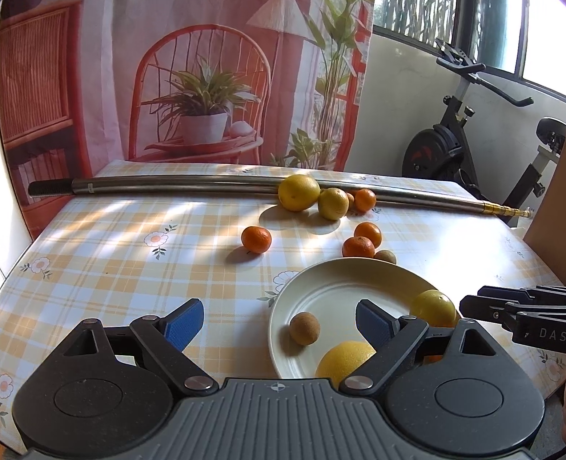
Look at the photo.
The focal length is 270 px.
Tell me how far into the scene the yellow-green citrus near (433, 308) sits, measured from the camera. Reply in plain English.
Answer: Roughly 21.0 centimetres from the viewpoint.
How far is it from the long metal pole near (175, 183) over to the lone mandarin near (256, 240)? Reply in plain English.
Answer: Approximately 19.1 centimetres.
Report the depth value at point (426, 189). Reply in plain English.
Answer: Estimated at 56.3 centimetres.
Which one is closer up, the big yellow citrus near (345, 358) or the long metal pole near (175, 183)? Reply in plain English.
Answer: The big yellow citrus sits closer.
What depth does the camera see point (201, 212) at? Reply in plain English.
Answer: Maybe 36.8 centimetres.
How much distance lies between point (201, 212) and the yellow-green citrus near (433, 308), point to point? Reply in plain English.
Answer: They're about 31.0 centimetres apart.
